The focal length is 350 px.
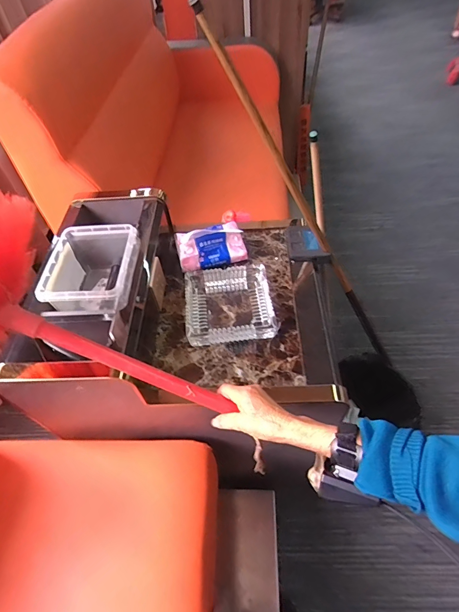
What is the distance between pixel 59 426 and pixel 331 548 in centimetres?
91.0

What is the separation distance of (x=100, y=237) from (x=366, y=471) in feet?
2.103

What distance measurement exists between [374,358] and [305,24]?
1396mm

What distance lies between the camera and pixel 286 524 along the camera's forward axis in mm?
1106

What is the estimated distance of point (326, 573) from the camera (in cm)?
106.3

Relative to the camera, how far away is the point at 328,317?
1.568m

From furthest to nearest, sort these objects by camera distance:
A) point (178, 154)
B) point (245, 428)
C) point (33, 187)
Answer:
point (178, 154), point (33, 187), point (245, 428)

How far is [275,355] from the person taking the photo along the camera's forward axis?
672 millimetres

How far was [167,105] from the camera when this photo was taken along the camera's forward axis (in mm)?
1415

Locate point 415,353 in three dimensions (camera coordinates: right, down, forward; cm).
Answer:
(78.4, 20.0, 149.0)

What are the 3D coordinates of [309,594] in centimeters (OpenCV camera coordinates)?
(23.6, 84.8, 103.9)

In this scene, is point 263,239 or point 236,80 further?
point 263,239

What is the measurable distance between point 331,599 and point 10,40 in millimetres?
1709

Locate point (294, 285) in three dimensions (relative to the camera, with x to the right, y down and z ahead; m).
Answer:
(0.141, -0.044, 0.761)

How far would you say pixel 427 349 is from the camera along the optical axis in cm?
149.4

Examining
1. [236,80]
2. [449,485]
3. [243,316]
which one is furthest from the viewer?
[243,316]

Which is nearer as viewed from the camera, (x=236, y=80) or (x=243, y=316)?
(x=236, y=80)

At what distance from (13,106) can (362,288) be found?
1.378 m

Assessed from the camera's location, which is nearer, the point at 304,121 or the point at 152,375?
the point at 152,375

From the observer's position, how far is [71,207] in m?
0.814

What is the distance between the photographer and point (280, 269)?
2.615 feet

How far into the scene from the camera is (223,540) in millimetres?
1009

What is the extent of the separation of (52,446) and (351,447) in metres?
0.598
